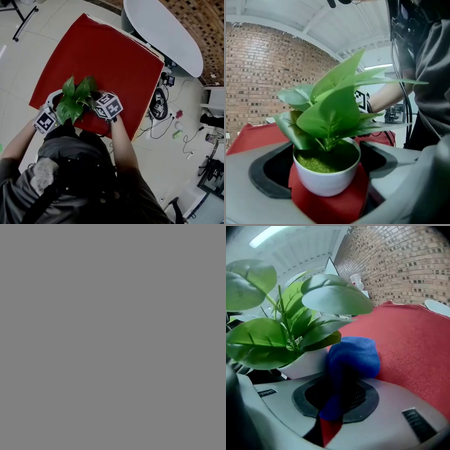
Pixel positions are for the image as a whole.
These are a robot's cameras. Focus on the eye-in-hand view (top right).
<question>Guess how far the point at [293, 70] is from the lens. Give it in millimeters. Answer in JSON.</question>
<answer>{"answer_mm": 1263}</answer>
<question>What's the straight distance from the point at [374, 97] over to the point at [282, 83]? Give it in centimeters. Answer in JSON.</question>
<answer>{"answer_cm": 160.0}</answer>
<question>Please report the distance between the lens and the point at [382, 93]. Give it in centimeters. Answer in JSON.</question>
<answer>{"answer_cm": 24.2}</answer>
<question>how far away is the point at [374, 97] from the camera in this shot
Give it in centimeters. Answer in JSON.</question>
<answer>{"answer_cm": 25.6}</answer>
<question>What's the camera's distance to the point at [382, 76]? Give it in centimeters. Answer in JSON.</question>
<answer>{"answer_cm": 378.4}</answer>
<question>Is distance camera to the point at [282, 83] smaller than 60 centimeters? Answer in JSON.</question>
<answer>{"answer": false}</answer>
